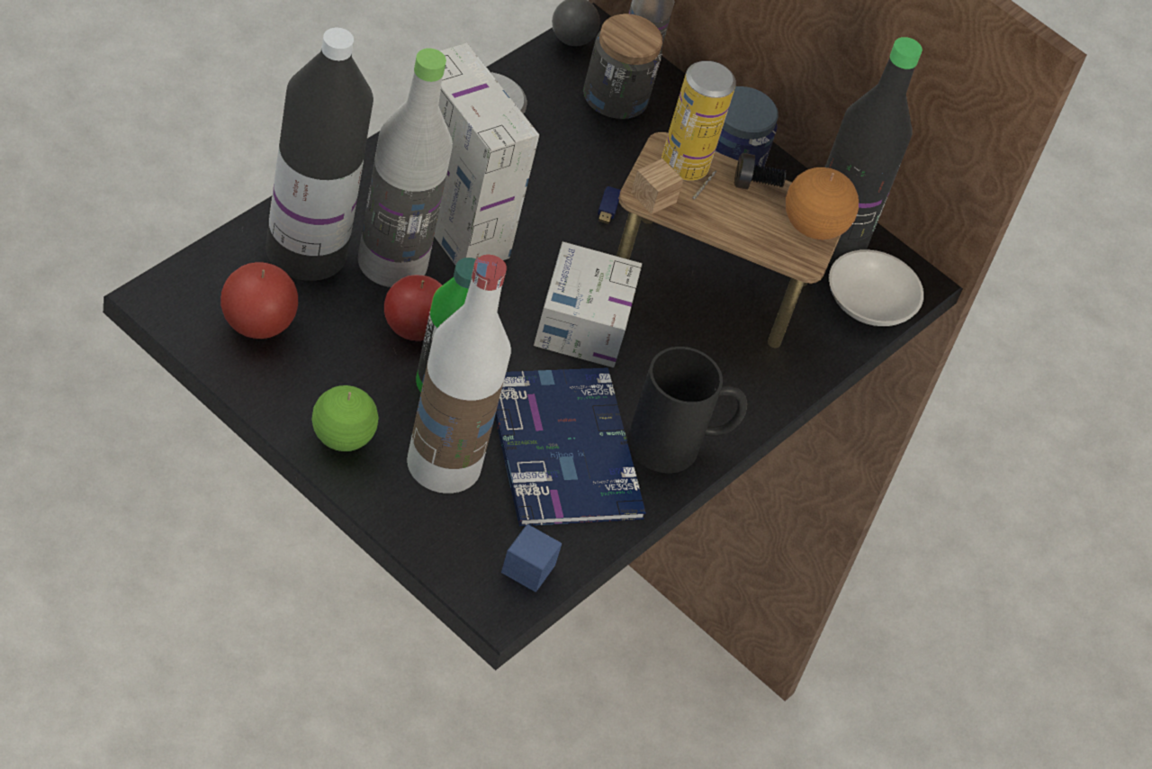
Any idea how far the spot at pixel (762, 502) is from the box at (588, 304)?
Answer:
0.75m
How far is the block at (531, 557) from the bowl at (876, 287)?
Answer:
0.60m
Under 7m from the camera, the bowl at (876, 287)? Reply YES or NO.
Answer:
YES
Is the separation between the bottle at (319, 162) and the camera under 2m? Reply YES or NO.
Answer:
NO
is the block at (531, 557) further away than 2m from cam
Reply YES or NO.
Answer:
YES
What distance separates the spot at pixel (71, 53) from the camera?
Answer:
4.07m
